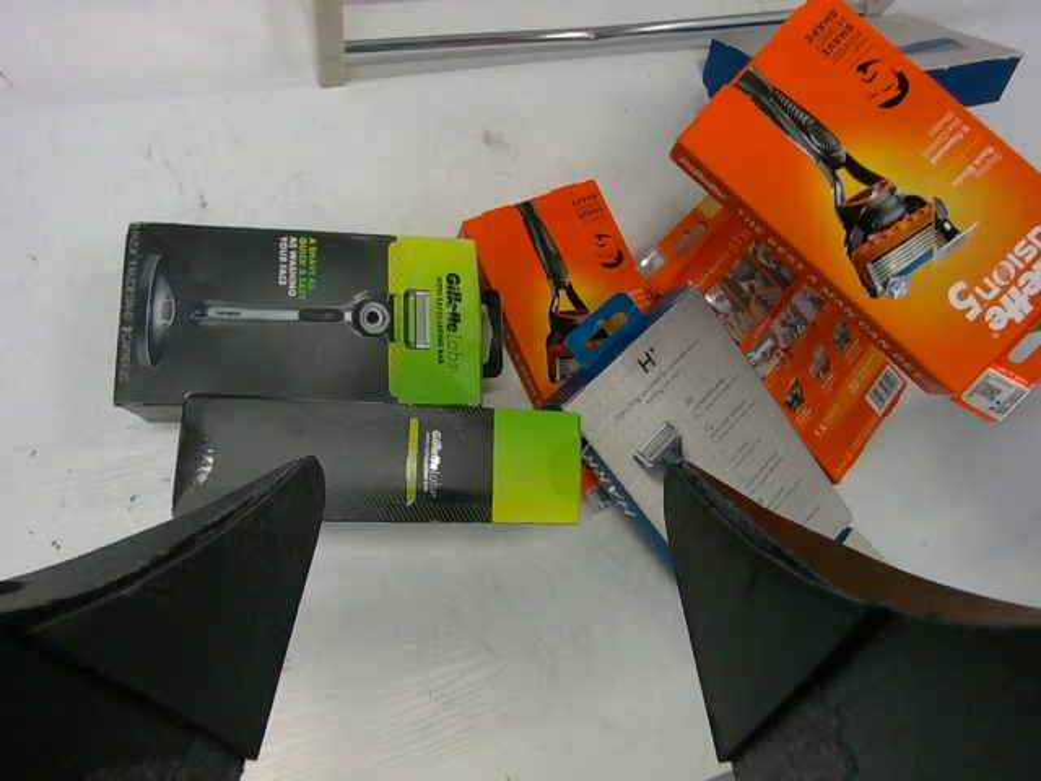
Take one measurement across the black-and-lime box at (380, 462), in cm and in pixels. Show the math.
Physical size ≈ 17.9 cm
Edges: (178, 455), (579, 470)
Size in the image = sqrt((579 - 178)^2 + (470 - 455)^2) = 401 px
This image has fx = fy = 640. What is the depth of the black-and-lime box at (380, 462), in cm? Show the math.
Distance = focal length * physical size / size in the image = 640 * 17.9 / 401 = 28.6 cm
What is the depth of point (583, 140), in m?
0.459
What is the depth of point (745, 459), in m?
0.381
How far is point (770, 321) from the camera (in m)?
0.426
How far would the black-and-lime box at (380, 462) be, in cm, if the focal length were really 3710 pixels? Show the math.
Distance = focal length * physical size / size in the image = 3710 * 17.9 / 401 = 165.6 cm
